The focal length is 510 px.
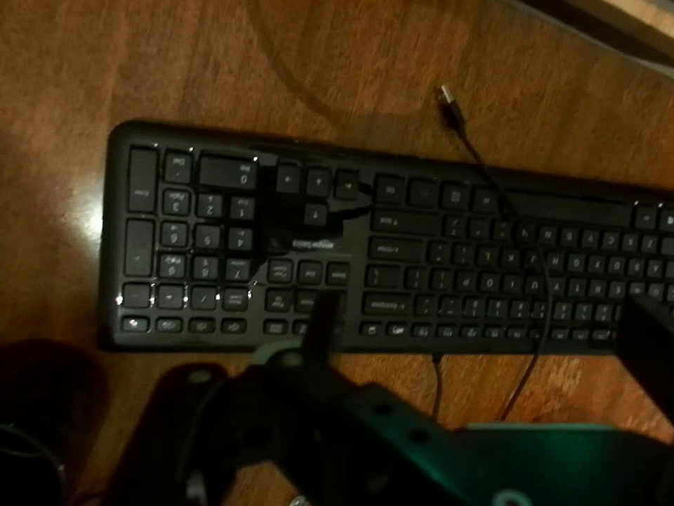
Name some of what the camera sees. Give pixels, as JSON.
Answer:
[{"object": "black cable", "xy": [548, 299]}]

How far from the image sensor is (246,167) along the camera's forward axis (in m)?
0.319

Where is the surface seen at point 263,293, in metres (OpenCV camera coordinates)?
(-0.046, 0.026, 0.334)

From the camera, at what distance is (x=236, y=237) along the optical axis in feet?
1.060

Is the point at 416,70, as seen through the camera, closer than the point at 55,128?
No

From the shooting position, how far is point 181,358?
355 mm

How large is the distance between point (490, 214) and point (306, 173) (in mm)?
135

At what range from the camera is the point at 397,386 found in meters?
0.393

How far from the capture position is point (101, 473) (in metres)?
0.361

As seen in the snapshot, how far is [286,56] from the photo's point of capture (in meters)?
0.326

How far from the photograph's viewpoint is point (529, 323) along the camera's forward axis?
0.382m

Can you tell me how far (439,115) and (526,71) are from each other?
7.2 cm

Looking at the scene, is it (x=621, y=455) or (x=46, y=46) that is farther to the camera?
(x=46, y=46)

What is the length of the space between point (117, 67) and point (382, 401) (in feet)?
0.948

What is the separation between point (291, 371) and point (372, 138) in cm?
26.0

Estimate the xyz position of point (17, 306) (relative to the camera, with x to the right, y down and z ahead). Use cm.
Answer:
(-19.2, 3.2, 32.9)

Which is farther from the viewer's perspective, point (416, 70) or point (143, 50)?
point (416, 70)

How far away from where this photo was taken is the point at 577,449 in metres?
0.087
